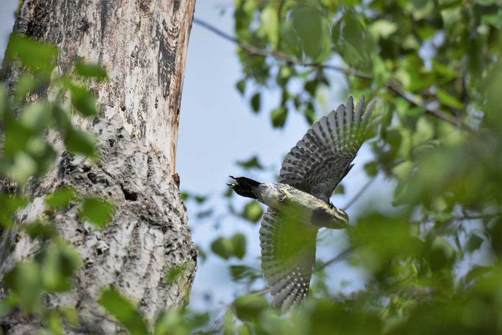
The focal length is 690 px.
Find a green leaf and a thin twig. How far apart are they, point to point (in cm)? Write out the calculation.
Green leaf: at (311, 32), depth ≈ 78.6 cm
Thin twig: at (336, 68), depth ≈ 123.0 cm
Gap in the image plane ≈ 8.6 cm
Depth gap = 123.0 - 78.6 = 44.4 cm
Distance = √(gap in the image plane² + depth gap²) = √(8.6² + 44.4²) = 45.2 cm
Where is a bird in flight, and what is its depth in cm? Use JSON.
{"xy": [306, 198], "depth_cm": 109.9}
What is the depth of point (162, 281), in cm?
68.3
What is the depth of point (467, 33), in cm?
104.4
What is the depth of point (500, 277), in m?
0.528
